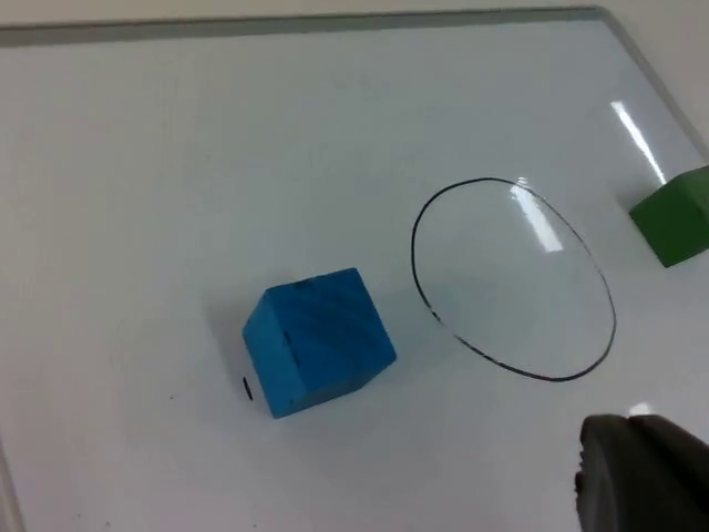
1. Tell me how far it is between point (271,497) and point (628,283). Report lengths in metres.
~0.292 m.
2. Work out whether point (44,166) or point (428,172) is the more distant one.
Point (428,172).
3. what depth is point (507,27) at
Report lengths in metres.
~0.574 m.
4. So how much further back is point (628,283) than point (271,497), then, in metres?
~0.158 m.
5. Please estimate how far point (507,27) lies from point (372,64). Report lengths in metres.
~0.154 m.
